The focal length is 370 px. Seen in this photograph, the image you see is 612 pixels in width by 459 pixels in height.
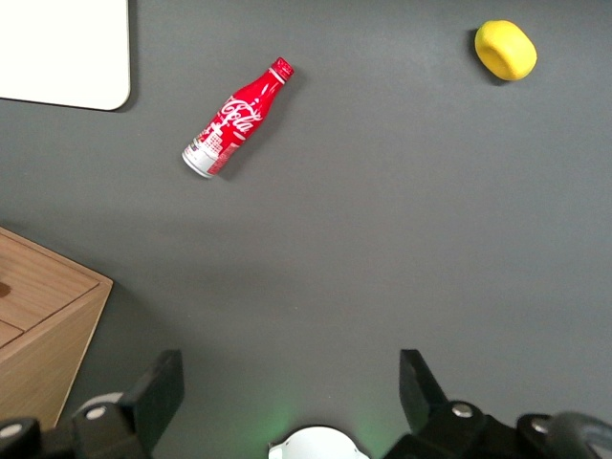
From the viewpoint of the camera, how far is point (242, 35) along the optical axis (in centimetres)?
49.5

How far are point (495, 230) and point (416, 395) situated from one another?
1.690 ft

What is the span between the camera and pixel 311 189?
54.9cm

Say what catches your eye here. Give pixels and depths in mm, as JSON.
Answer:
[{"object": "tray", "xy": [64, 53], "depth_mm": 505}]

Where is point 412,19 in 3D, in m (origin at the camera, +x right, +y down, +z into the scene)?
(0.136, -0.280, 0.485)

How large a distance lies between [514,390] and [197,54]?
0.74 meters

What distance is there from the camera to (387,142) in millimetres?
528

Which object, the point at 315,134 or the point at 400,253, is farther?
the point at 400,253

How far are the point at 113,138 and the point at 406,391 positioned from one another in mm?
555

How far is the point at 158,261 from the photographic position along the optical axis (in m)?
0.59

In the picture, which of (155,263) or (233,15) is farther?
(155,263)

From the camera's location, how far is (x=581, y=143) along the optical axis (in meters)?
0.52

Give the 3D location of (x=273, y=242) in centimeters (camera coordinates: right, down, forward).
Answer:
(-5.6, 1.9, 57.3)

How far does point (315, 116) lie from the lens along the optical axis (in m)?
0.52

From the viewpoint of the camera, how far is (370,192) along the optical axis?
54.8 cm

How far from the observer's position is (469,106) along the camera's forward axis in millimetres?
512

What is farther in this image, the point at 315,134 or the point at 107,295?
the point at 107,295

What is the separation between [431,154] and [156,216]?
0.42 metres
